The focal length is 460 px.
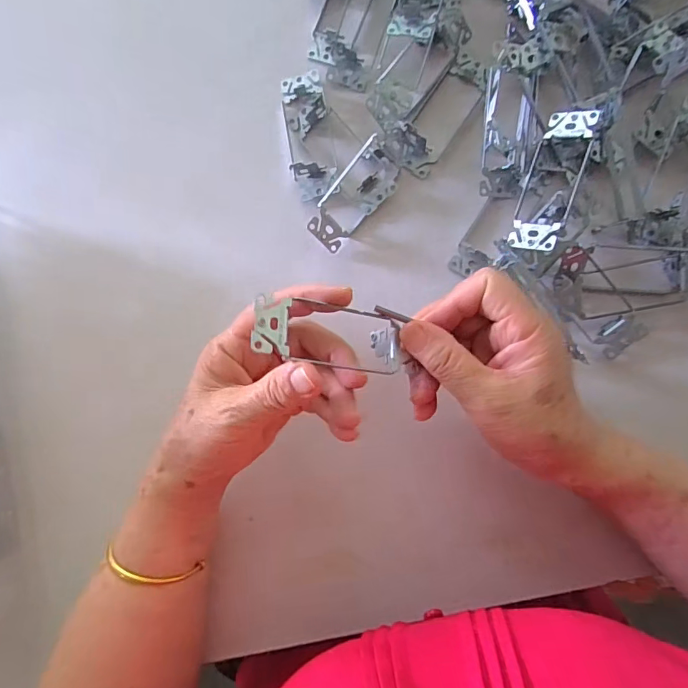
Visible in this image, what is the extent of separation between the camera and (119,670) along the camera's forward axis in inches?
11.19

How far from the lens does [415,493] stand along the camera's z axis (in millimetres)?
361

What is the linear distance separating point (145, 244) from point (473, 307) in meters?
0.277

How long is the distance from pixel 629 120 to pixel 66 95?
46.5cm

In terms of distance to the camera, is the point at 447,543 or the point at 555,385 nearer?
the point at 555,385

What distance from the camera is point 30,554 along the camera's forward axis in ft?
1.168

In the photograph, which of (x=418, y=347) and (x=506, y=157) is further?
(x=506, y=157)

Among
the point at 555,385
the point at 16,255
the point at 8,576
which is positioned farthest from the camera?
the point at 16,255

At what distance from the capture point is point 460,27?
1.204 feet

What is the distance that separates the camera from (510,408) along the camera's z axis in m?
0.256

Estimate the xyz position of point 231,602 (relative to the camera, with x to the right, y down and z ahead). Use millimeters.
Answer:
(-86, 198, 341)

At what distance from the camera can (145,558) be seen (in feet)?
0.941

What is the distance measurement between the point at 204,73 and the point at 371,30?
0.475 ft

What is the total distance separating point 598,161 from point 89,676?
0.504m

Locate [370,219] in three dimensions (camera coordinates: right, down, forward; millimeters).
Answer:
(21, -101, 373)

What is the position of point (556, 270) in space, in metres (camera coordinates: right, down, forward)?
(0.160, -0.055, 0.349)

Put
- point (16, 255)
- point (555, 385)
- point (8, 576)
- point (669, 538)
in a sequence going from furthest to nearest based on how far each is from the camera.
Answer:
1. point (16, 255)
2. point (8, 576)
3. point (669, 538)
4. point (555, 385)

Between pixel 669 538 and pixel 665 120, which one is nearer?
pixel 669 538

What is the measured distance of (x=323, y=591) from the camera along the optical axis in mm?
353

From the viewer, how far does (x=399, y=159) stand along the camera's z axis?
36.9 centimetres

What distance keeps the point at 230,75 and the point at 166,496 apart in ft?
1.124

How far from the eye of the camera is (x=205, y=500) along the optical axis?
297 millimetres

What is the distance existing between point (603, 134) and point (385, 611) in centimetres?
39.7
